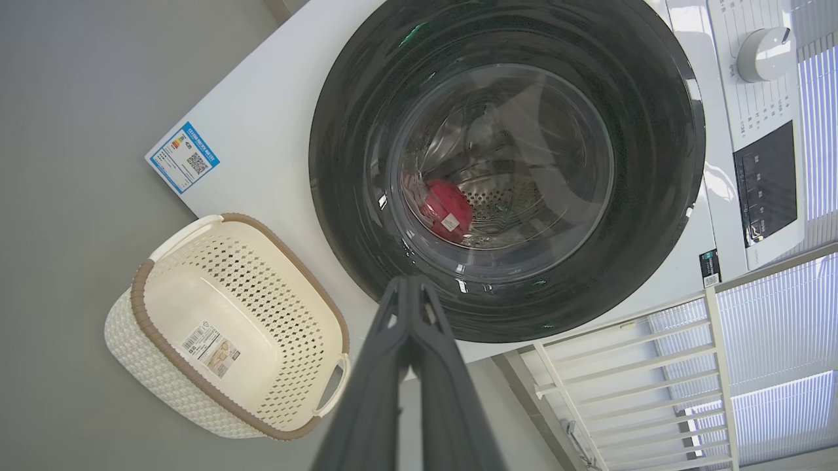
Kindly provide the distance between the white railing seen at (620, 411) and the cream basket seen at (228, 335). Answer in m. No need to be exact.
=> 1.68 m
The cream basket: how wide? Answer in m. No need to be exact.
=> 0.27 m
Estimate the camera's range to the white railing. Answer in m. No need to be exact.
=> 1.42 m
